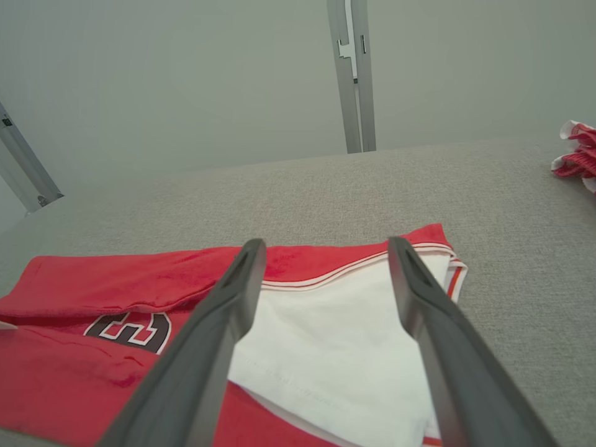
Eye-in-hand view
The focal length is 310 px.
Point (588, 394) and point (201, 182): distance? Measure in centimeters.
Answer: About 48.0 centimeters.
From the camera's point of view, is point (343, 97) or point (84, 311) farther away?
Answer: Point (343, 97).
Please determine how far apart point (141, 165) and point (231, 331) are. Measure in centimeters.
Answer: About 98.4 centimeters.
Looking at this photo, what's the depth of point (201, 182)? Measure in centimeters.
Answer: About 48.5 centimeters.
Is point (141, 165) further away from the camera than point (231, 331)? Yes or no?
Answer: Yes.
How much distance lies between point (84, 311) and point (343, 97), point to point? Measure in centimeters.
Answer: About 65.1 centimeters.
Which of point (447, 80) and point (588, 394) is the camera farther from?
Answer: Point (447, 80).
